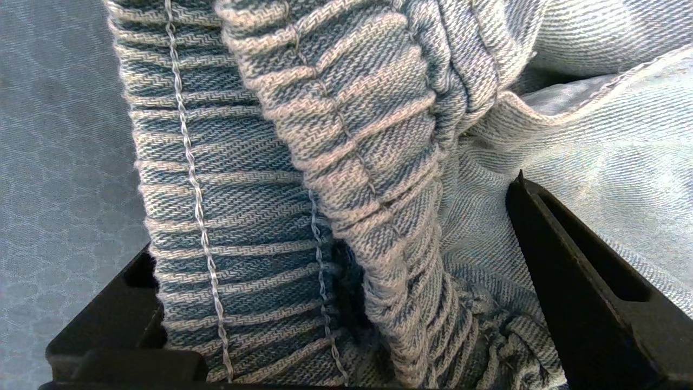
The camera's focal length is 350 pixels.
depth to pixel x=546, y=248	9 centimetres
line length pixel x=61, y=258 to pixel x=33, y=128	4 centimetres
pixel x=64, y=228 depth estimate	10 centimetres
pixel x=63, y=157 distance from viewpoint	9 centimetres
